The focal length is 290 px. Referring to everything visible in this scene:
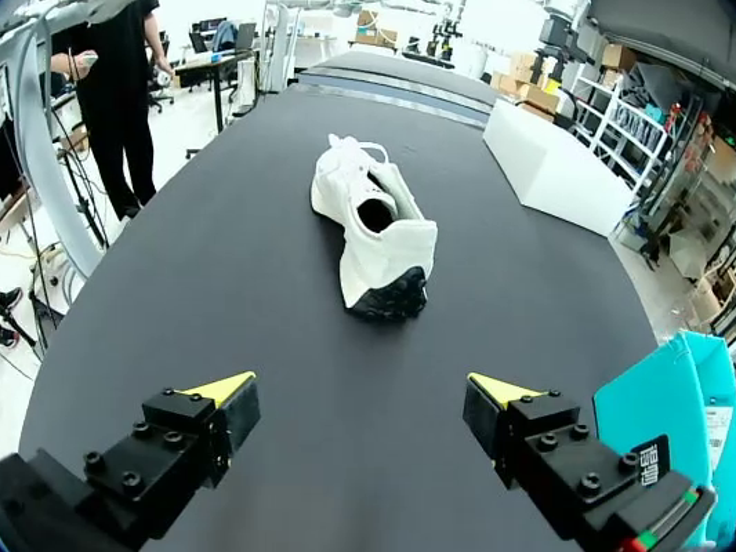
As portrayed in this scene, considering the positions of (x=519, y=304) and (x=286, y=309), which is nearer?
(x=286, y=309)

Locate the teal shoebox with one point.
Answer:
(681, 409)

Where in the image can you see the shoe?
(370, 224)

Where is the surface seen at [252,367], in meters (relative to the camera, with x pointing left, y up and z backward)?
(0.108, -0.086, -0.247)

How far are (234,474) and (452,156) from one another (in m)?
0.705

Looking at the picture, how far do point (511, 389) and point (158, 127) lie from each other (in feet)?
12.133

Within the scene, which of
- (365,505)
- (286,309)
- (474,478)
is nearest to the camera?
(365,505)

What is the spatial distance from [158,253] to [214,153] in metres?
0.276

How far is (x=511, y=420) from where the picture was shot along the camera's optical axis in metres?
0.072

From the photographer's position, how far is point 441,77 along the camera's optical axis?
1551mm

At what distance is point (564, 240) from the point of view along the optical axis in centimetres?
49.3

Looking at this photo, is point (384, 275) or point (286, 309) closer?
point (384, 275)

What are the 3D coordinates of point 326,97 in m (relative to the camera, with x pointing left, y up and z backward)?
(0.132, 0.580, -0.806)

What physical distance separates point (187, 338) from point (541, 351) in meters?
0.410

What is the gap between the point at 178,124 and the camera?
2.375m

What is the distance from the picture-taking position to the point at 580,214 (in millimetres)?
527

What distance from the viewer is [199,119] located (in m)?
2.482

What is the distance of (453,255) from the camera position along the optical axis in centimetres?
39.5

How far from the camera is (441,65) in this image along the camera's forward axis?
9.185ft
